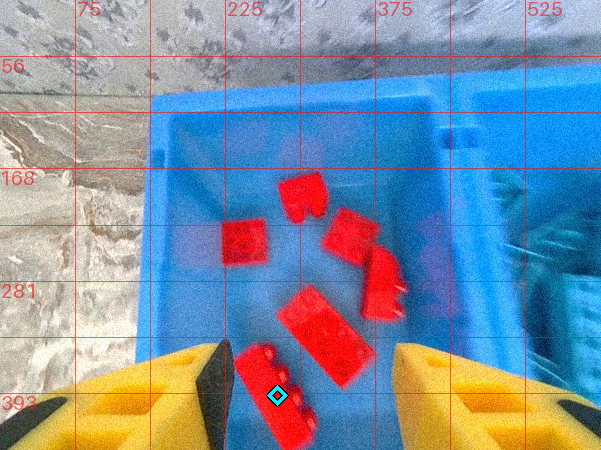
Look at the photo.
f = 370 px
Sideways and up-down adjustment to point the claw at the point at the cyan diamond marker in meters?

left: 0.02 m and down: 0.11 m

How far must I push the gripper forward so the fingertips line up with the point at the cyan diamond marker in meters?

0.08 m

